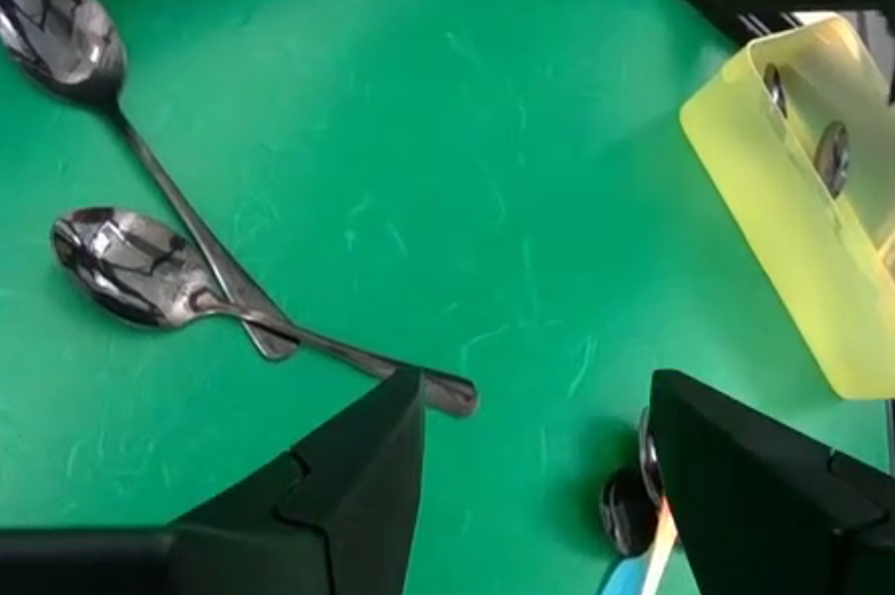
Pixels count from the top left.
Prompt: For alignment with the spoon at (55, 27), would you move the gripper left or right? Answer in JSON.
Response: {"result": "left"}

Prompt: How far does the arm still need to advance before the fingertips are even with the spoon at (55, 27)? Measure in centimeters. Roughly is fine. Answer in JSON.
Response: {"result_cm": 14}

